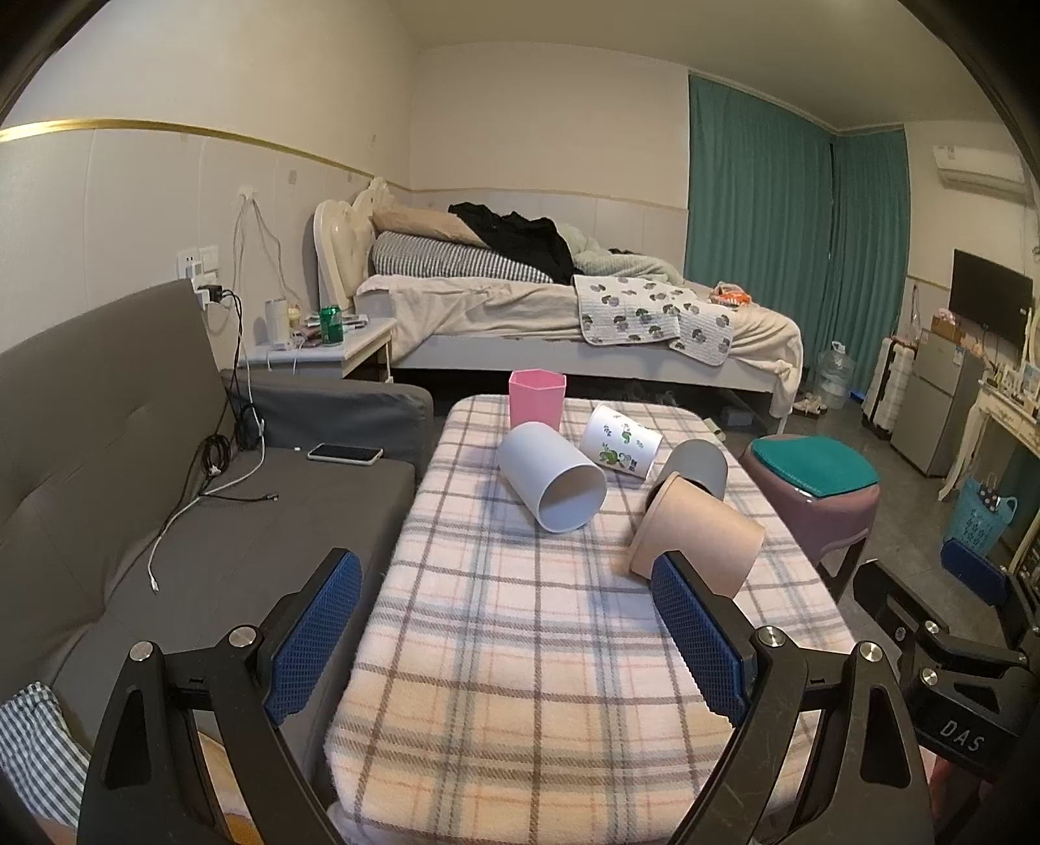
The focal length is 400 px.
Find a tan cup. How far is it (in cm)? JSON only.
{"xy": [688, 520], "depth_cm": 25.5}
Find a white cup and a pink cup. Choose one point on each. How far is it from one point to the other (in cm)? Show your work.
White cup: at (615, 441), depth ≈ 41.6 cm
Pink cup: at (536, 391), depth ≈ 41.2 cm
Difference in the image plane ≈ 10.0 cm
Depth difference = 41.6 - 41.2 = 0.4 cm
Distance = √(difference in the image plane² + depth difference²) = √(10.0² + 0.4²) = 10.0 cm
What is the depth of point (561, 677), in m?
0.223
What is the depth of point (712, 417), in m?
1.776
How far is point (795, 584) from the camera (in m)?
0.276
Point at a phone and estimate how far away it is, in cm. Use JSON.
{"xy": [363, 455], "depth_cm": 82.2}
